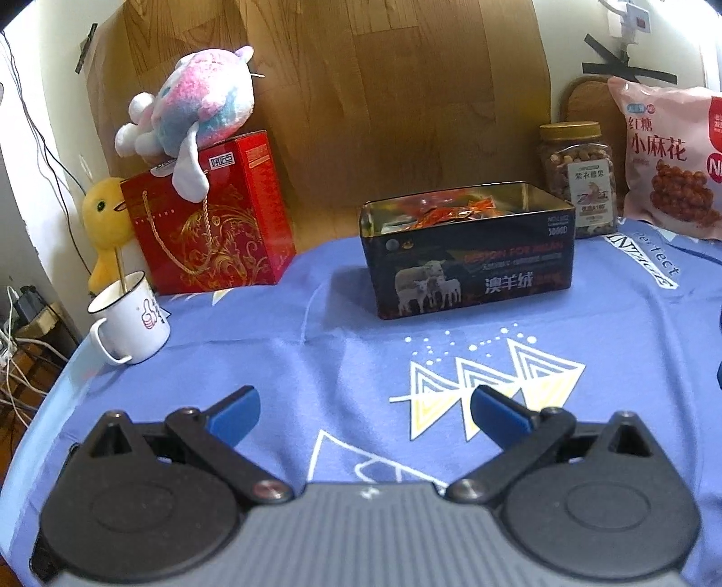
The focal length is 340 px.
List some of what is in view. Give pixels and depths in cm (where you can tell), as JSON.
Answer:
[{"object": "open tin", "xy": [467, 255], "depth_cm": 28.1}, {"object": "pink bag", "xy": [668, 163]}, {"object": "blue cloth", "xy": [253, 325], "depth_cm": 34.2}, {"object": "white mug", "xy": [131, 325], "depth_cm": 30.9}, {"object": "plush", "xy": [190, 109], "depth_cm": 28.1}, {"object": "nut jar", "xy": [578, 176], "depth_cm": 34.3}]

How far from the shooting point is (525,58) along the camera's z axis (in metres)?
0.33

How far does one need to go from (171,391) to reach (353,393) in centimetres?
18.6

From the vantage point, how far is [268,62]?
0.36 metres

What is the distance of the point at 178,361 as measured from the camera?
319mm

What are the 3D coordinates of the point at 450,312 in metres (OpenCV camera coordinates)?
(0.074, 0.002, 0.305)

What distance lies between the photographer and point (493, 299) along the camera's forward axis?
0.998ft

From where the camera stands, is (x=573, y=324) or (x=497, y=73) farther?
(x=497, y=73)

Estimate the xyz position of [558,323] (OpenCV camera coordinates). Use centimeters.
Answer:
(16.4, 1.1, 26.0)

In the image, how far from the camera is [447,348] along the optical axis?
26.8 centimetres

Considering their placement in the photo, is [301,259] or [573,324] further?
[301,259]

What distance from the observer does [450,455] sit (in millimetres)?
190

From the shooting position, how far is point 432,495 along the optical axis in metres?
0.06

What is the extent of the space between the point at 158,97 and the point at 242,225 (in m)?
0.21

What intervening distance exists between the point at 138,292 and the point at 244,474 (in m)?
0.34

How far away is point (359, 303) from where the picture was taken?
1.116 feet

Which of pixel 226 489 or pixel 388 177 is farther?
pixel 388 177

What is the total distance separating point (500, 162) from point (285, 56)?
0.35 meters
